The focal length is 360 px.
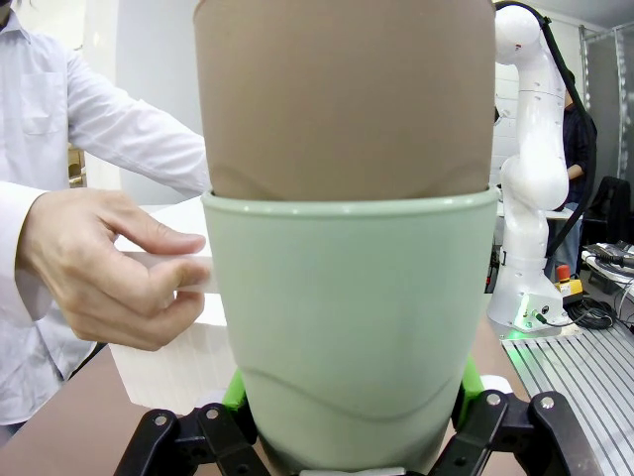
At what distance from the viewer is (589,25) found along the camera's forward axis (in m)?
2.959

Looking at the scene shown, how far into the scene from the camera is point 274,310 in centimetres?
7.2

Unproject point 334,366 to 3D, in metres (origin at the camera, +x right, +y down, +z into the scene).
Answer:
(0.004, 0.026, 0.073)

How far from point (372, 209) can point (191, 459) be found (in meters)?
0.089

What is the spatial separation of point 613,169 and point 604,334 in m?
3.327

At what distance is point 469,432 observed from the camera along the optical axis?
3.06 inches

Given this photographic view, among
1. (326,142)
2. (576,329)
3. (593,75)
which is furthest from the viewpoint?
(593,75)

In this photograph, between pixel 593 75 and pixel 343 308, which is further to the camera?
pixel 593 75

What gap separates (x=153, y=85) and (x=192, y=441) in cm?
236.2

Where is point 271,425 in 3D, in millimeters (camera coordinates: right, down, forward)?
(-12, 49, 89)

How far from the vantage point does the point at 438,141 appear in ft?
0.202

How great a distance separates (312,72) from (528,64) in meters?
0.782

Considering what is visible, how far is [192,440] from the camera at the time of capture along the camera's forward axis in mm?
86

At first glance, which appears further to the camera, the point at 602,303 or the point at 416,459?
the point at 602,303

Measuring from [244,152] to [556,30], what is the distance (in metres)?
4.665

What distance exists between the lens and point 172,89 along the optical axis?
2184 mm

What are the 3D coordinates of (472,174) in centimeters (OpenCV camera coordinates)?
(3.1, -1.4, 6.7)

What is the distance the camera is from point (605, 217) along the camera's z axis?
2.248 m

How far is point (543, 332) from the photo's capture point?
0.713m

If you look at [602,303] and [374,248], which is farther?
[602,303]

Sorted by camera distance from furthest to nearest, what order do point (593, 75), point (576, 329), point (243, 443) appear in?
point (593, 75), point (576, 329), point (243, 443)

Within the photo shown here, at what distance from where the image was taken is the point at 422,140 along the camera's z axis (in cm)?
6.1

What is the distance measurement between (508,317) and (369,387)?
0.830 metres
